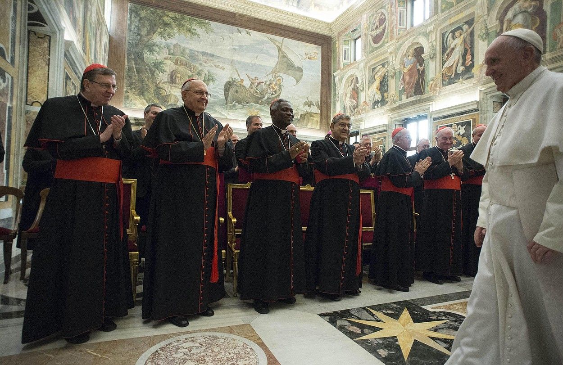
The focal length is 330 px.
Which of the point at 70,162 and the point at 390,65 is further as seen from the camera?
the point at 390,65

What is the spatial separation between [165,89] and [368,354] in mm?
13204

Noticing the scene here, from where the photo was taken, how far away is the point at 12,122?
4879mm

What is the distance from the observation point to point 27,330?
7.68 ft

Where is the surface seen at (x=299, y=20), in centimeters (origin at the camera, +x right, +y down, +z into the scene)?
(88, -778, 1595)

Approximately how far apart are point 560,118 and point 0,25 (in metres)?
5.96

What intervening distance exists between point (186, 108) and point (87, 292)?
177 centimetres

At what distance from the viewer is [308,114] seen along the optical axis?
16.1m

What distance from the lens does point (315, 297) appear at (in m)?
3.81

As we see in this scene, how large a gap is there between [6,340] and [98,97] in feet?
6.47

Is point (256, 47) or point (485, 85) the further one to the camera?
point (256, 47)

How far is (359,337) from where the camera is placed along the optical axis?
2.66 meters

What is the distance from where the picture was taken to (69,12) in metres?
6.45

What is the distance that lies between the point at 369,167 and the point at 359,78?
1179 cm

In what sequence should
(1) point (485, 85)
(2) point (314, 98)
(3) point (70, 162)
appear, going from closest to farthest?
(3) point (70, 162), (1) point (485, 85), (2) point (314, 98)

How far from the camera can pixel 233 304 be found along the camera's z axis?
11.3ft

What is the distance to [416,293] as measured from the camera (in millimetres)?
4023

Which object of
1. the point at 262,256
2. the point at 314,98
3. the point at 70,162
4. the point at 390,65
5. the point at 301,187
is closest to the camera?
the point at 70,162

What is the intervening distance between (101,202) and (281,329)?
1.81 metres

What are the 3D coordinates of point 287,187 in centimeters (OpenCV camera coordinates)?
(6, 6, 349)

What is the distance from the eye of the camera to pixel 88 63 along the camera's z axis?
8359 millimetres

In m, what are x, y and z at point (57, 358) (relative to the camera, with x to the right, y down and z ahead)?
(-1.51, 1.19, 2.24)

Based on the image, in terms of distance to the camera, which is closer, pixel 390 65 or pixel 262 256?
pixel 262 256
